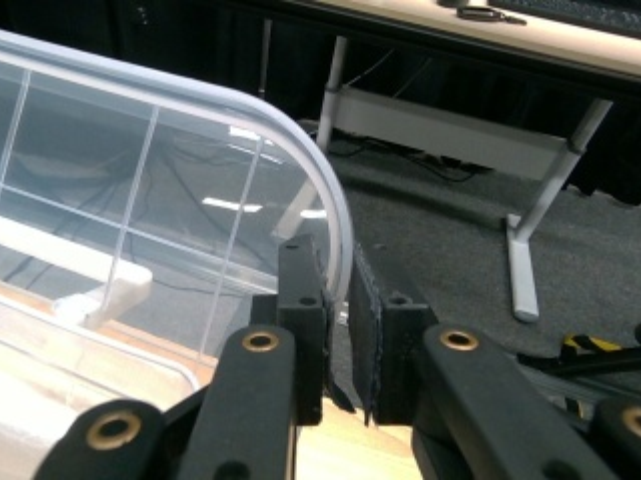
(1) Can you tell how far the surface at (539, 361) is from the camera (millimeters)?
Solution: ~1172 millimeters
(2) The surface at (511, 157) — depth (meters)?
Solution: ~1.413 meters
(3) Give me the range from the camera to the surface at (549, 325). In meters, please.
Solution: ~1.334 meters
